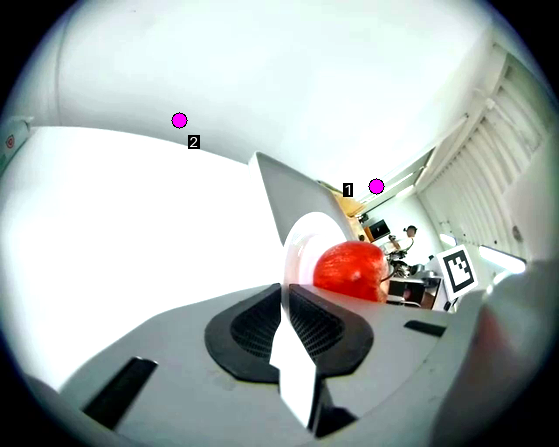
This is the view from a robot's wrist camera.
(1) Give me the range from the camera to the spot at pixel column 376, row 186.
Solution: 1201 mm
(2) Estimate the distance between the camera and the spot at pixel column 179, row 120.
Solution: 226 mm
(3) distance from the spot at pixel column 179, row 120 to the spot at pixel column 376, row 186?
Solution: 1602 mm
